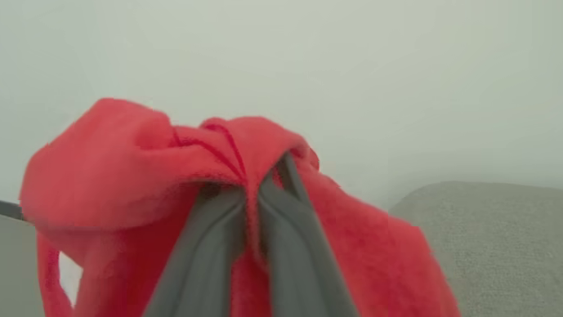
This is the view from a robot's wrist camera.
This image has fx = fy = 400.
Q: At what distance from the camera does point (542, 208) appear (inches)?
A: 17.7 inches
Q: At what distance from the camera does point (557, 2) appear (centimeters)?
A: 43.2 centimeters
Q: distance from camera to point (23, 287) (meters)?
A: 0.740 meters
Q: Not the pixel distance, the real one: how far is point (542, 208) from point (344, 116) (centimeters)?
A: 24.0 centimeters
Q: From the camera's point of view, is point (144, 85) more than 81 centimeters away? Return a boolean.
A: false
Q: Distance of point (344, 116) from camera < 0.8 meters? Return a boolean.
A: true
